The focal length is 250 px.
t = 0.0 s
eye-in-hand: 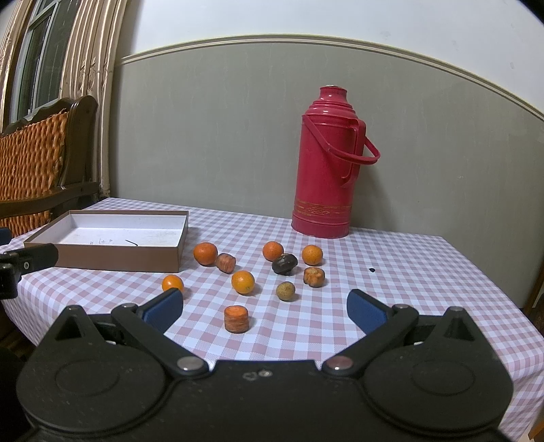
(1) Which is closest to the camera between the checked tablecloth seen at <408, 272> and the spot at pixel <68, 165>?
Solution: That would be the checked tablecloth seen at <408, 272>.
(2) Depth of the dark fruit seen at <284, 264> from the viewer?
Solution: Looks like 15.7 inches.
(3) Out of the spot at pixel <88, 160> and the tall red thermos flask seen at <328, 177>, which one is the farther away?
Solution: The spot at pixel <88, 160> is deeper.
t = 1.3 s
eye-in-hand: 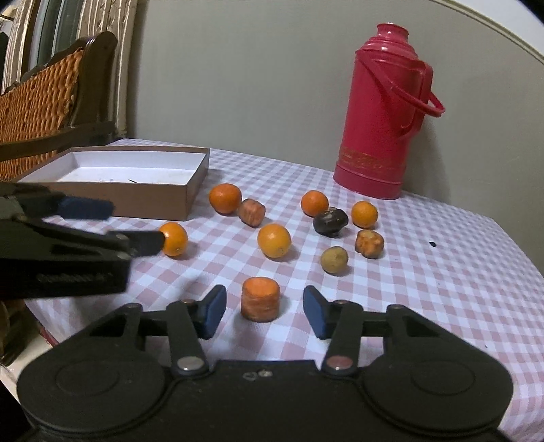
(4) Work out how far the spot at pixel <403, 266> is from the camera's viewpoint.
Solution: Roughly 10.0 inches from the viewpoint.
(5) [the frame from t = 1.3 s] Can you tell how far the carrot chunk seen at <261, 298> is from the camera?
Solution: It's about 6.4 inches away.
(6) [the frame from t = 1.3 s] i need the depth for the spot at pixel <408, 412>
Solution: Roughly 1.4 inches from the viewpoint.
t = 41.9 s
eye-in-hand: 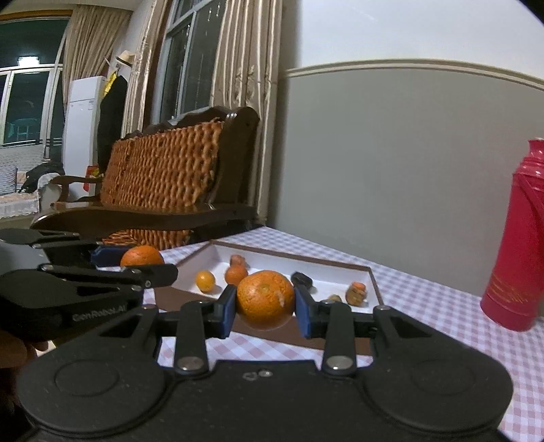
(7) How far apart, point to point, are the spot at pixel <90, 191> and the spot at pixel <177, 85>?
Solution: I get 46.4 inches.
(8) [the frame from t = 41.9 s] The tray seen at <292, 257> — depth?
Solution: Somewhere near 18.9 inches.
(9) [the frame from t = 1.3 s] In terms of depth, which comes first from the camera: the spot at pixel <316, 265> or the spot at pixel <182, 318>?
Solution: It looks like the spot at pixel <182, 318> is nearer.
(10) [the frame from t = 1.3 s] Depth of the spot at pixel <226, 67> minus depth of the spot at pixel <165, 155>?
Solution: 5.2 inches farther.
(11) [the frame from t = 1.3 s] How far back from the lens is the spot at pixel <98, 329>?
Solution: Roughly 2.6 inches from the viewpoint.
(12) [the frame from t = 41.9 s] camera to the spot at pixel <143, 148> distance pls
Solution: Approximately 45.3 inches.
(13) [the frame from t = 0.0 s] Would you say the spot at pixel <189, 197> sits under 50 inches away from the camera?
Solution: yes
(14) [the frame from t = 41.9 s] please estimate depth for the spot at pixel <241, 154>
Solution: It's about 31.2 inches away.
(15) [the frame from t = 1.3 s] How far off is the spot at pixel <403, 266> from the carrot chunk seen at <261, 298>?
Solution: Approximately 7.2 inches.
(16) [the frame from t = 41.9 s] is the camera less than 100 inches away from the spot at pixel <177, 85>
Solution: yes
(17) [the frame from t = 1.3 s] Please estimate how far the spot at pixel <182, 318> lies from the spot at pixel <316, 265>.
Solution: My estimate is 7.1 inches.
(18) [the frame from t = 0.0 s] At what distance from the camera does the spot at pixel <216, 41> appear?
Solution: Estimated at 24.5 inches.
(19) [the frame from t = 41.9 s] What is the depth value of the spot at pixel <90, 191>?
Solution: About 70.9 inches from the camera.
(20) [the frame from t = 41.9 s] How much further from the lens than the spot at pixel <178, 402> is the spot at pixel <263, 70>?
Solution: I'd say 27.7 inches.
